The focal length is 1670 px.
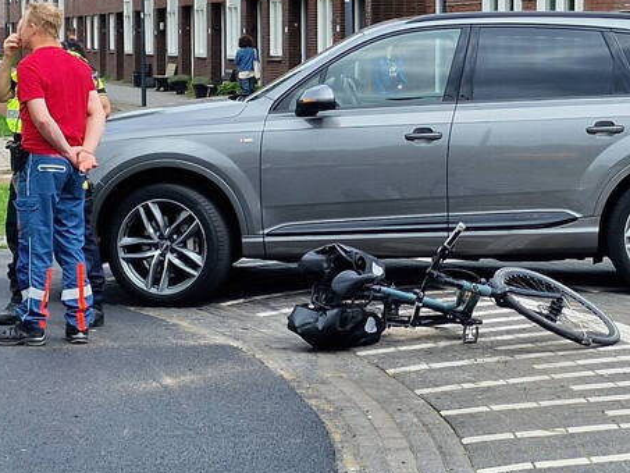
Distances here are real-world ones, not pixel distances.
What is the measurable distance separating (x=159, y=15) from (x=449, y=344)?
169 feet

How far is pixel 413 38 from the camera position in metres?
10.4

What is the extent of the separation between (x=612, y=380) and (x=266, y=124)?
132 inches

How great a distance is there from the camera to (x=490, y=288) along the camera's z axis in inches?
337

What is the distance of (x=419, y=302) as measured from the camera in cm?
864

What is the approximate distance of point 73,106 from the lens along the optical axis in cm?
904

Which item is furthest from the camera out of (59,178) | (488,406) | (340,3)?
(340,3)

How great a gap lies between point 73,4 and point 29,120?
69.8m

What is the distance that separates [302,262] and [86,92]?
5.00 ft

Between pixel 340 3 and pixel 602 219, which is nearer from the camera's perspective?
pixel 602 219

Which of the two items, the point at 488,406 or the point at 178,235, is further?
the point at 178,235

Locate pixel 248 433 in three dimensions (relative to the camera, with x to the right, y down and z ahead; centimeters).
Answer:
(-28, 81, 695)

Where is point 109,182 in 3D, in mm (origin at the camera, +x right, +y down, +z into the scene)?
(-1261, -329, 10273)

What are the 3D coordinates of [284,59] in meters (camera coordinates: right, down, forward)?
(-0.79, -4.57, 43.04)

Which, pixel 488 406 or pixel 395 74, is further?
pixel 395 74

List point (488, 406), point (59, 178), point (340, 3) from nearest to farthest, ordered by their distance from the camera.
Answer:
point (488, 406)
point (59, 178)
point (340, 3)

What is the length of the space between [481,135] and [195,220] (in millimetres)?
1828

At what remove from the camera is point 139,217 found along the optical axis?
33.9 feet

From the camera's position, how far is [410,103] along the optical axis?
10.3 metres

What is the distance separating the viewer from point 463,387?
25.3 feet

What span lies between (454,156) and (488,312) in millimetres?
987

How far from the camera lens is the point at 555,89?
10.4 metres

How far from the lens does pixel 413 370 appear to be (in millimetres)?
8218
